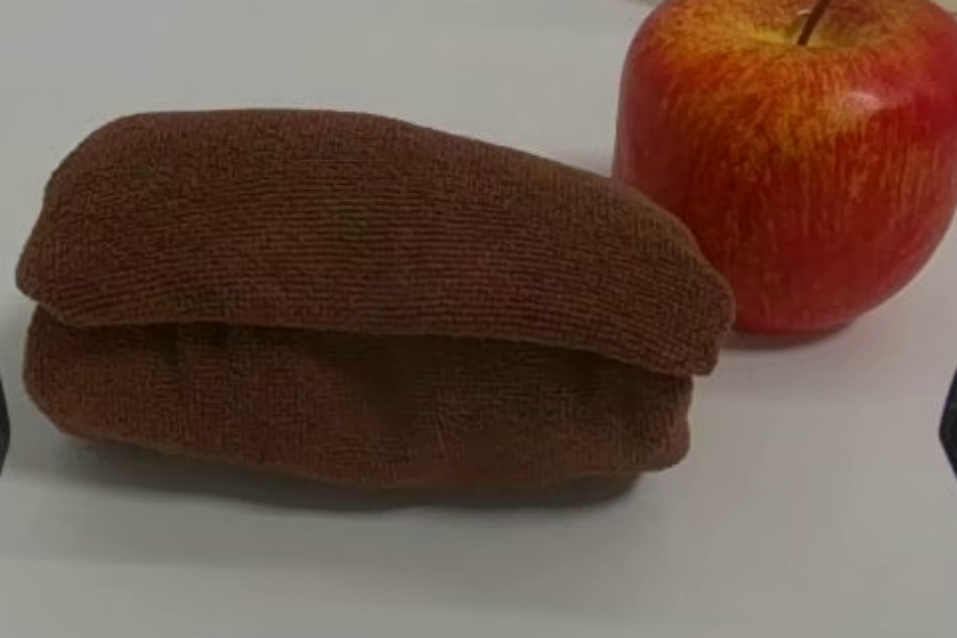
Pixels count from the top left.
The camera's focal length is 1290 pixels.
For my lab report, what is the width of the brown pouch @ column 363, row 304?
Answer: Around 2.6 inches, I'd say.
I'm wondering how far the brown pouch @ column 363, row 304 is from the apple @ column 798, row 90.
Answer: 4.2 inches
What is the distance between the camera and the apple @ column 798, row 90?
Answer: It's roughly 10.1 inches from the lens.
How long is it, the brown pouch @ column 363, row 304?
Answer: Probably 4.7 inches.
